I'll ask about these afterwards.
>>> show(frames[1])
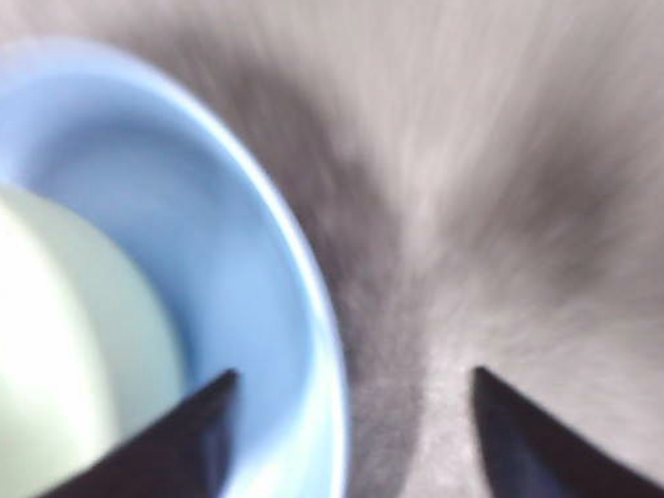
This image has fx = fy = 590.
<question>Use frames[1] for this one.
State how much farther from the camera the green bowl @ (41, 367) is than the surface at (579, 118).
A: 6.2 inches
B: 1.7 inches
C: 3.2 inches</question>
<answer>B</answer>
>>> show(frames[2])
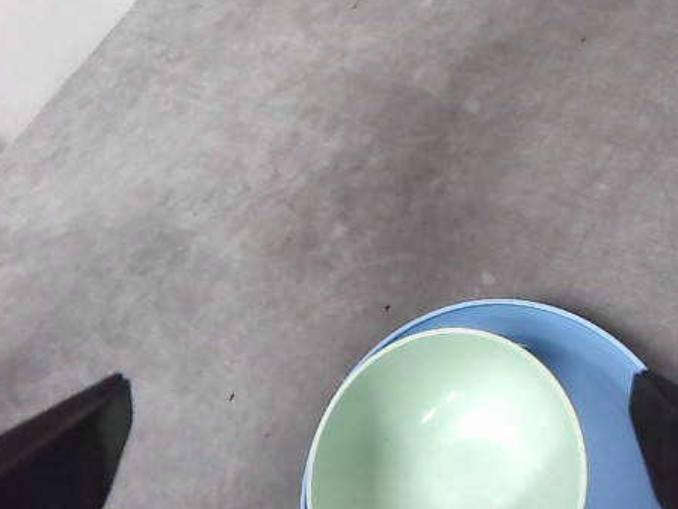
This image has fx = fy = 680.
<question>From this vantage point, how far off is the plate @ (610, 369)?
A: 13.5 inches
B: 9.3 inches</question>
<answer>A</answer>
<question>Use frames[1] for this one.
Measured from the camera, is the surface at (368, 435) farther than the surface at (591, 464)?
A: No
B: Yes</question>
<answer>B</answer>
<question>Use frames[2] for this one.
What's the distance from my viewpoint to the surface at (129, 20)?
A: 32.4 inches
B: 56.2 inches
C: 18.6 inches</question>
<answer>A</answer>
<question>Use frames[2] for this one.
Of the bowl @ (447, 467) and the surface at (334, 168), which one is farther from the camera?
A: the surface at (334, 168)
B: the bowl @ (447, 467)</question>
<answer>A</answer>
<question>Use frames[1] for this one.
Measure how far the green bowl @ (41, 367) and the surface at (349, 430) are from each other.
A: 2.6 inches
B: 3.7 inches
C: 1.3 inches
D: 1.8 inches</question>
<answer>B</answer>
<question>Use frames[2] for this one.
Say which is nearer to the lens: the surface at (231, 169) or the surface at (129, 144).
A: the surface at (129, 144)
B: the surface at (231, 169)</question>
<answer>B</answer>
